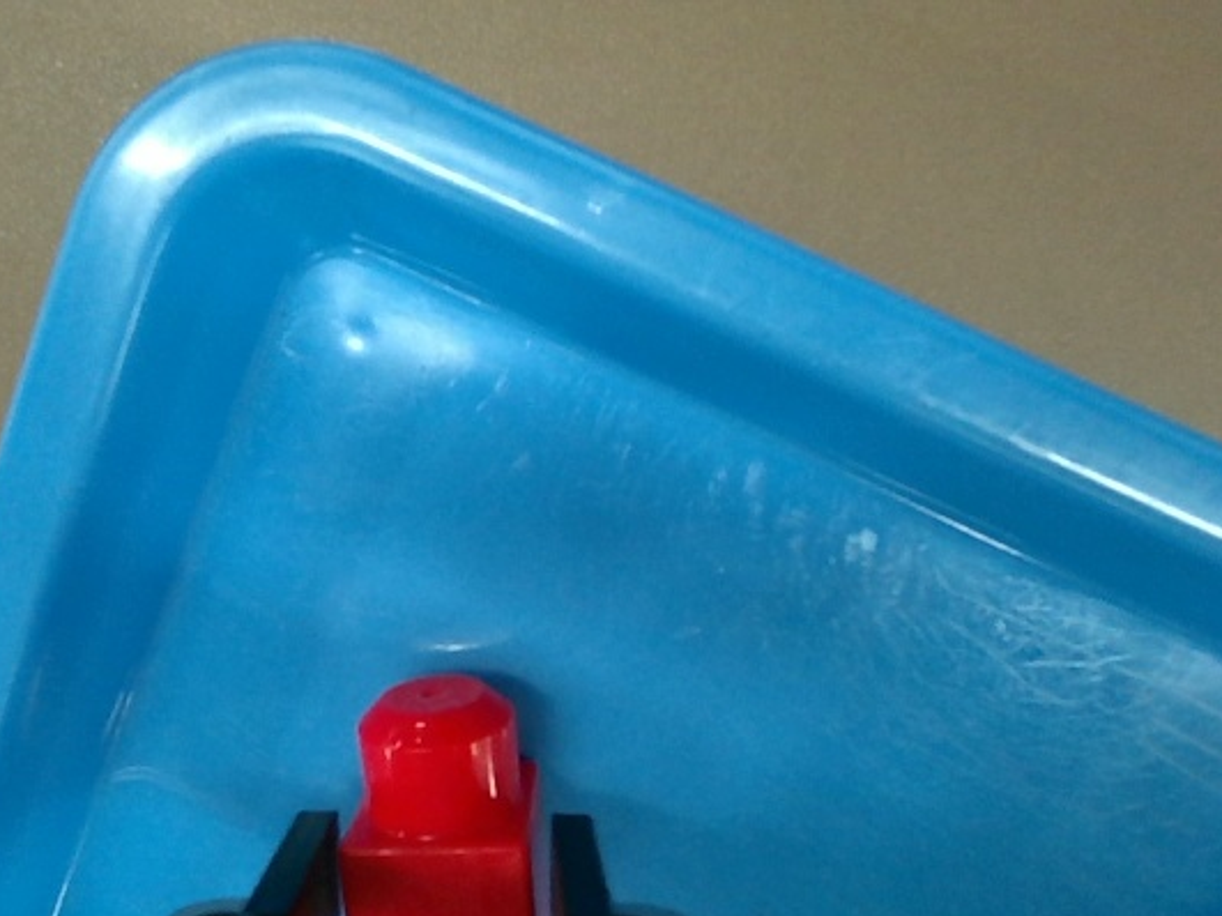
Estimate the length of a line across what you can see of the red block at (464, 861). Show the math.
True size ≈ 3.2 cm
Edge pixels: (339, 861), (539, 861)
Size in the image = 539 − 339 = 200 px
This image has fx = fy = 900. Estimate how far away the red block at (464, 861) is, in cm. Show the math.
Depth = focal length × true size ÷ size in the image = 900 × 3.2 ÷ 200 = 14.4 cm
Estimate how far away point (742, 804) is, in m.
0.165
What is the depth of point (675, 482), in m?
0.153
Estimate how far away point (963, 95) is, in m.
0.137
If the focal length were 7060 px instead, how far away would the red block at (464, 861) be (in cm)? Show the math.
Depth = focal length × true size ÷ size in the image = 7060 × 3.2 ÷ 200 = 113.0 cm
